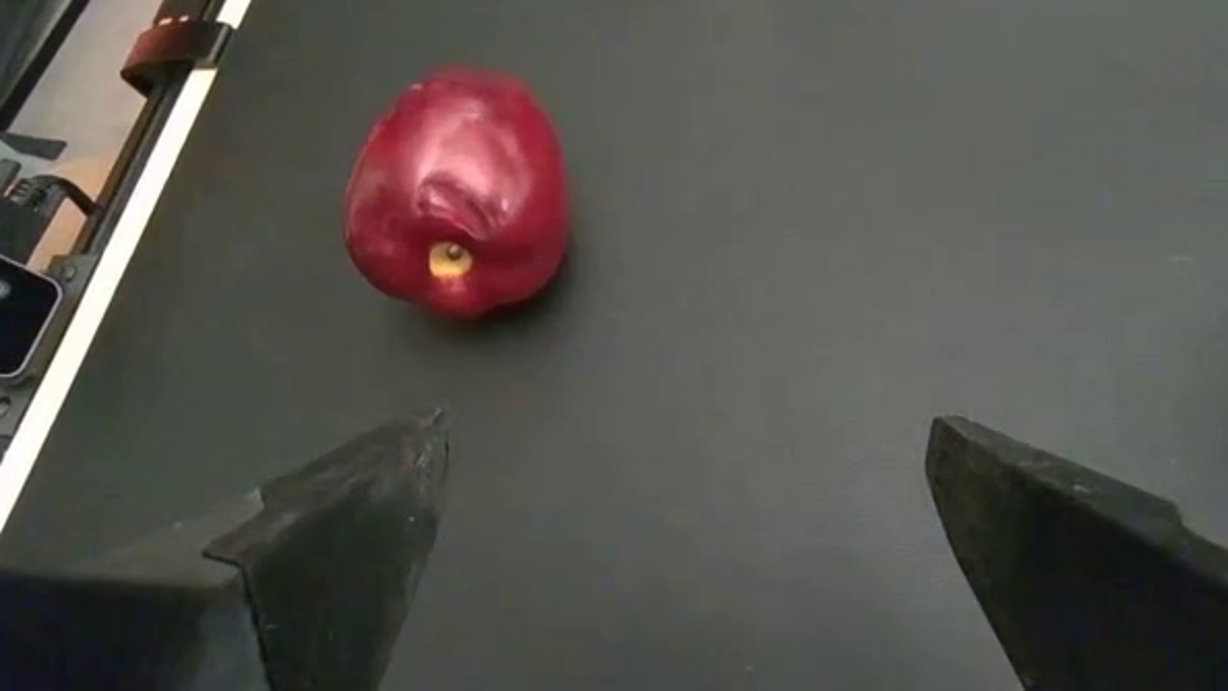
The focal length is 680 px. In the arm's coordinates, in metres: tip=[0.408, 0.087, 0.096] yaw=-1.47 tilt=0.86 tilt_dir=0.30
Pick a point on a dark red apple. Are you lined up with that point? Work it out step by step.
Dark red apple: at (457, 191)
Where the gripper would land if it went straight down: (749, 541)
Error right in the picture ≈ -0.071 m
Error up in the picture ≈ 0.088 m
Picture right, in the arm's axes = (cos(yaw), sin(yaw)) = (cos(-1.47), sin(-1.47)) = (0.101, -0.995)
Picture up, in the arm's axes = (-sin(yaw), cos(yaw)) = (0.995, 0.101)
Move = error right × picture right + error up × picture up = -0.071 × (0.101, -0.995) + 0.088 × (0.995, 0.101) = (0.080, 0.080) m
Target = tip + move = (0.408, 0.087) + (0.080, 0.080) = (0.488, 0.167) m
Length of the move = √(0.080² + 0.080²) = 0.113 m
Lined up (within 0.02 m)? 0.113 ≥ 0.02, so no
